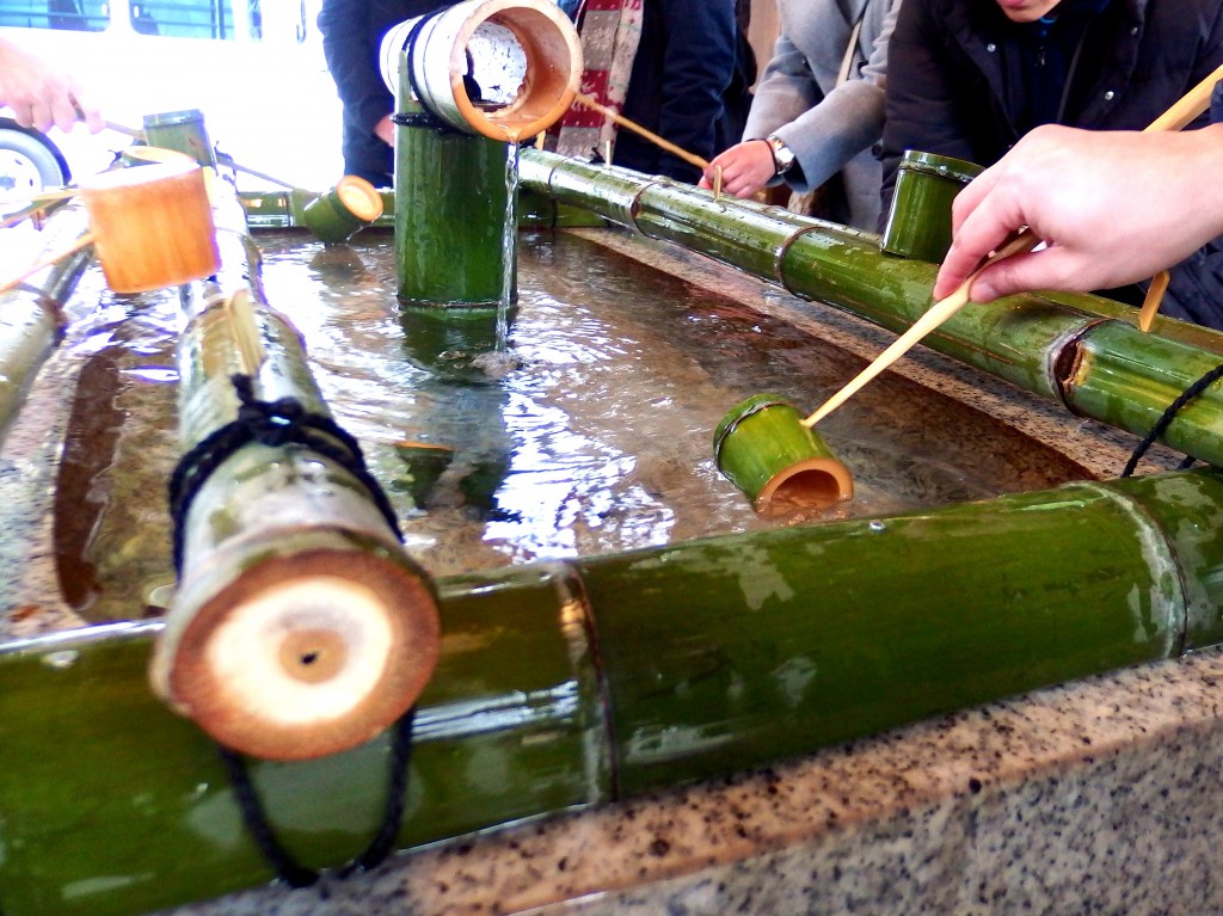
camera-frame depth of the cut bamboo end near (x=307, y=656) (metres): 0.460
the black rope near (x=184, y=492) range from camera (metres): 0.538
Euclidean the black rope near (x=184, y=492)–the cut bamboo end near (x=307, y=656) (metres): 0.120
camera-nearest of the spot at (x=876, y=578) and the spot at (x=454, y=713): spot at (x=454, y=713)
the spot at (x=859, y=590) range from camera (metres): 0.689
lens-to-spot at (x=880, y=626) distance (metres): 0.683
